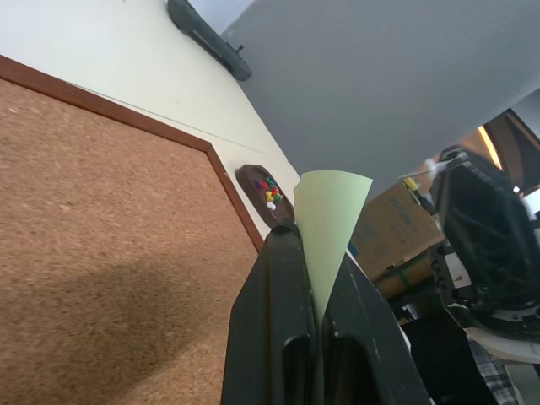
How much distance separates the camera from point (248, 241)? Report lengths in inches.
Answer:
Roughly 11.3 in from the viewpoint.
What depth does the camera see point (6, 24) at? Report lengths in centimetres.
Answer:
The depth is 21.5 cm.
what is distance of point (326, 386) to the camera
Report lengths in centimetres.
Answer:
6.2 cm, roughly.
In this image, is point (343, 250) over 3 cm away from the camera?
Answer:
yes
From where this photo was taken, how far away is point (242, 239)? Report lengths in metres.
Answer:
Around 0.280 m.
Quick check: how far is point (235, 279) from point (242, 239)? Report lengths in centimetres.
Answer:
It's about 5.3 cm.
